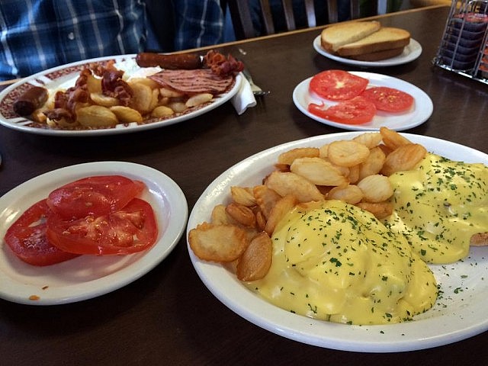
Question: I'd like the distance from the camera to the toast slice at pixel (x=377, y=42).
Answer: 92.3 cm

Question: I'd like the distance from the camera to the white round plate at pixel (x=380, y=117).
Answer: 78.9 cm

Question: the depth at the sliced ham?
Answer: 80.9 cm

